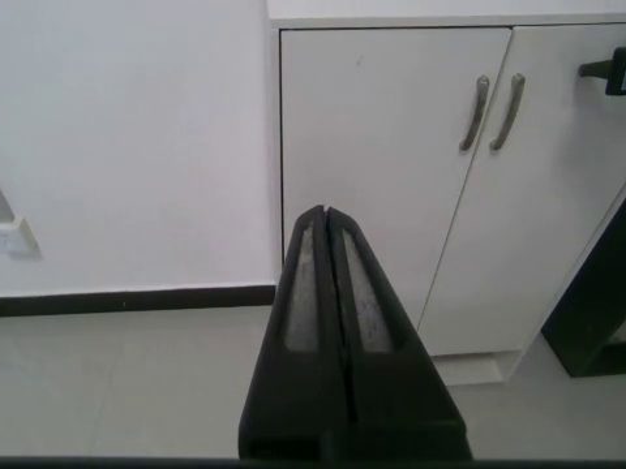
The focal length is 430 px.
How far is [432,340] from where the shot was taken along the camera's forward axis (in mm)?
868

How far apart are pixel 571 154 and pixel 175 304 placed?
918 mm

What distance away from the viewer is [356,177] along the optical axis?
22.78 inches

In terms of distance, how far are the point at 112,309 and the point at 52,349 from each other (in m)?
0.17

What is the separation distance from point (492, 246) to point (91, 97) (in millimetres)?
742

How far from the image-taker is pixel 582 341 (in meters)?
0.98

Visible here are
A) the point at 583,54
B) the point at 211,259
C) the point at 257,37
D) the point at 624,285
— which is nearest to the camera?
the point at 583,54

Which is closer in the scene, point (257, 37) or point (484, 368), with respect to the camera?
point (257, 37)

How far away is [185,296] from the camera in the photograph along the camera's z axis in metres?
1.09

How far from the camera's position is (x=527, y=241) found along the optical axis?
0.71 meters

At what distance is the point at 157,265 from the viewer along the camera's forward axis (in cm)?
103.1

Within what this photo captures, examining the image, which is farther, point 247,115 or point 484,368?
point 484,368

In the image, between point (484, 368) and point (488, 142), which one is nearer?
point (488, 142)

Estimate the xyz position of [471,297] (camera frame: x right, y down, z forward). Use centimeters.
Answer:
(28.4, 11.4, 78.8)

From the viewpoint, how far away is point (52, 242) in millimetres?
952

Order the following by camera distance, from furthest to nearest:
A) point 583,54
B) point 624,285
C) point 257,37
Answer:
point 624,285
point 257,37
point 583,54

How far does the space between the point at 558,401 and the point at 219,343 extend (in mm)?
807

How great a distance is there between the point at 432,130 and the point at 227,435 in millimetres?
745

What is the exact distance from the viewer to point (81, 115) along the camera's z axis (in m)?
0.78

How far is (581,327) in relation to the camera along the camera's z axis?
98.4 cm

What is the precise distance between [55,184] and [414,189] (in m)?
0.72

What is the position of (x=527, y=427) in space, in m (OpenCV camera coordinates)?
(0.471, 0.427, 0.962)

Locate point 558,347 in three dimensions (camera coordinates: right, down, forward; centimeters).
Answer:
(59.4, 27.4, 106.5)
